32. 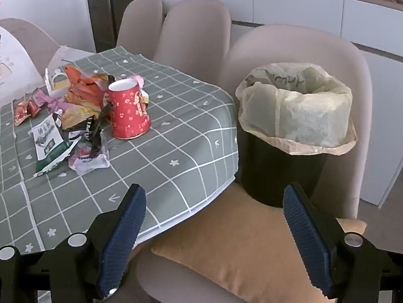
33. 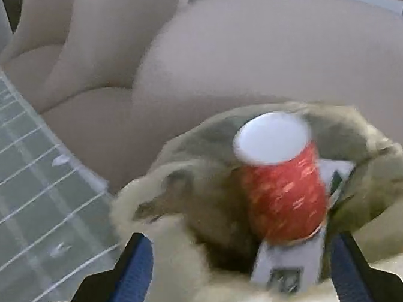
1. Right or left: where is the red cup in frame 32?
left
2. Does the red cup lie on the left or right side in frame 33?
right
